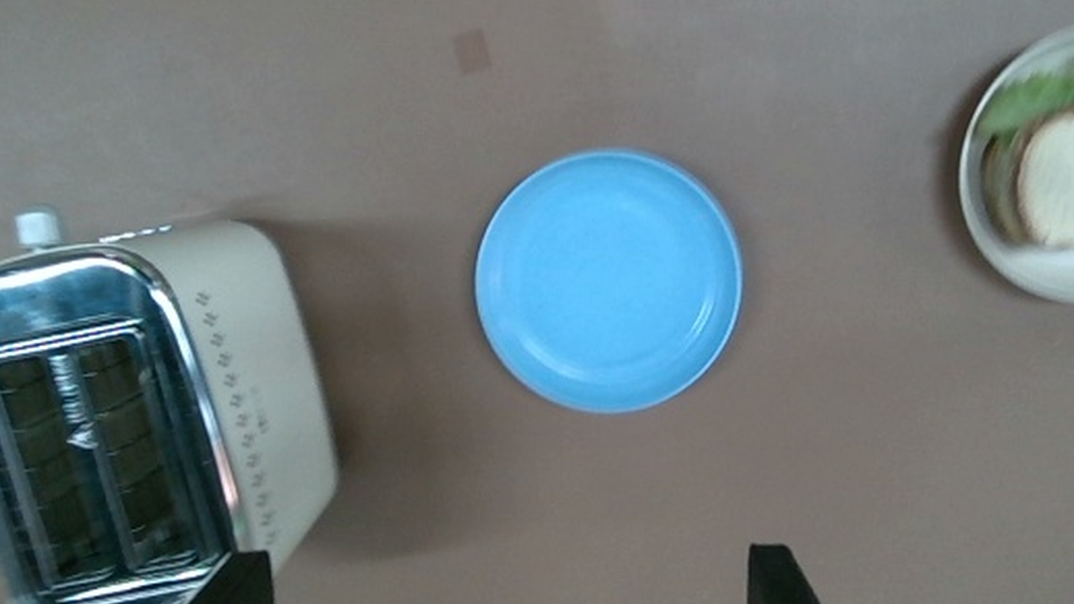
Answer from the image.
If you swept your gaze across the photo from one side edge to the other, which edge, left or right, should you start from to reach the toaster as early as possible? left
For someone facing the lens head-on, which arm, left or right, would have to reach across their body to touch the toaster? left
